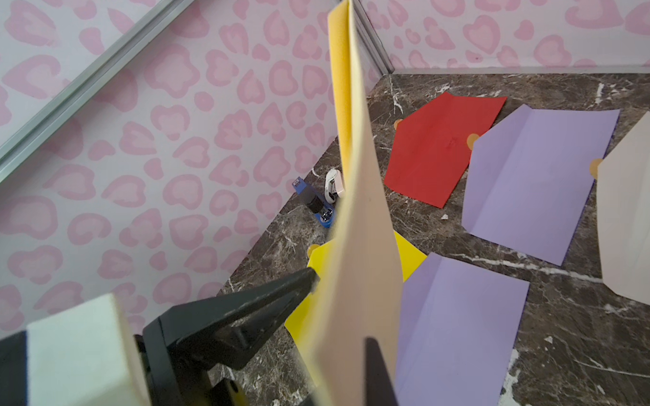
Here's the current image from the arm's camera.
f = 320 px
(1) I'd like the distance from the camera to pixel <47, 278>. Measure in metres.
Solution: It's 0.602 metres away.
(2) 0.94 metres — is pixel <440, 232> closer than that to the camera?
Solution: Yes.
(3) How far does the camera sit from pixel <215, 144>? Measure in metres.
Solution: It's 0.674 metres away.
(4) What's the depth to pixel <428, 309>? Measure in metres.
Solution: Around 0.407 metres.
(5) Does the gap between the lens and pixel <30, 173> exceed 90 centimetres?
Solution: No.
